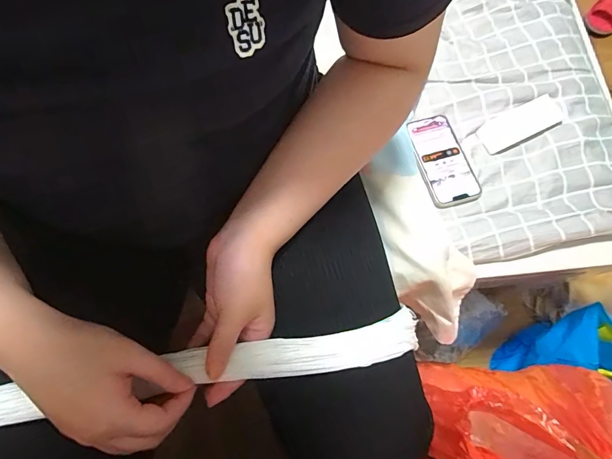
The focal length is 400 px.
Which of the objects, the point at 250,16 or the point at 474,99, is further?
the point at 474,99

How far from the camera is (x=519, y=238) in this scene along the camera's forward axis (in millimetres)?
552

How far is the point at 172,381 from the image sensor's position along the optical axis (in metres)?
0.312

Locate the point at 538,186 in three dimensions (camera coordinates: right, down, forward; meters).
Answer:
(0.341, -0.062, 0.591)

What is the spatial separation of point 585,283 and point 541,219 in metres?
0.466

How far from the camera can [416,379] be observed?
391 millimetres

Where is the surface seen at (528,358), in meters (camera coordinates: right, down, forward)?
(0.452, 0.263, 0.822)

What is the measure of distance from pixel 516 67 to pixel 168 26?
0.634 metres

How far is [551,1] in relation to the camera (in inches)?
27.69

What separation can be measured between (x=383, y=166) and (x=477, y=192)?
6.88 inches

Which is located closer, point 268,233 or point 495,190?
point 268,233

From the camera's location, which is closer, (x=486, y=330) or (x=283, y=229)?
(x=283, y=229)

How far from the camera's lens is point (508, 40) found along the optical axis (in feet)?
2.211

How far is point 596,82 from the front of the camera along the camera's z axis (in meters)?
0.669

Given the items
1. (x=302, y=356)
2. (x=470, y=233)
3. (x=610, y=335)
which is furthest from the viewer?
(x=610, y=335)

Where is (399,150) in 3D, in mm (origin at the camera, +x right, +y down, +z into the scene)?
(122, -104, 528)

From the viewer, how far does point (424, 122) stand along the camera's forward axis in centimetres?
63.1

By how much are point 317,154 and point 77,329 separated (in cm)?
24.0

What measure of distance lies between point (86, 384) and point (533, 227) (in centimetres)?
55.6

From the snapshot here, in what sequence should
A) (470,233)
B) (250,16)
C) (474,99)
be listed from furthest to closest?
1. (474,99)
2. (470,233)
3. (250,16)

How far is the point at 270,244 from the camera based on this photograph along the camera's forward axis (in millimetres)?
348

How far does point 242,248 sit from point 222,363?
0.320ft

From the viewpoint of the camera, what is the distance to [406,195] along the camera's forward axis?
1.634 feet
